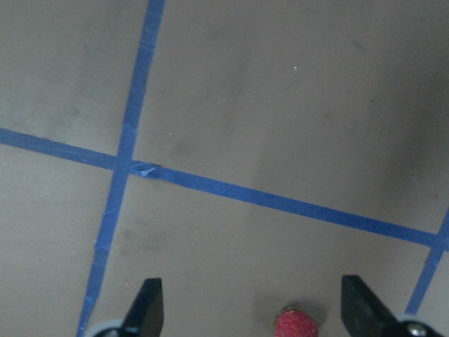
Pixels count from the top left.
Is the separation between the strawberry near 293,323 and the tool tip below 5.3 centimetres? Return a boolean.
false
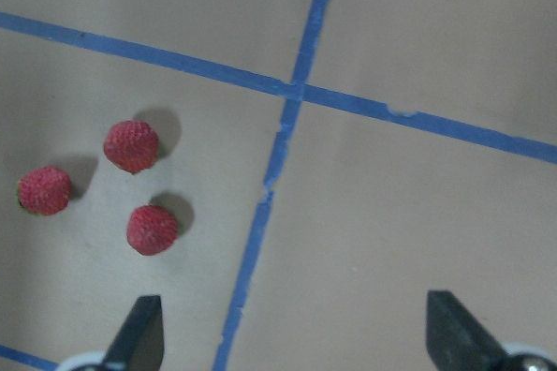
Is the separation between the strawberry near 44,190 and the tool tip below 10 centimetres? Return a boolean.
false
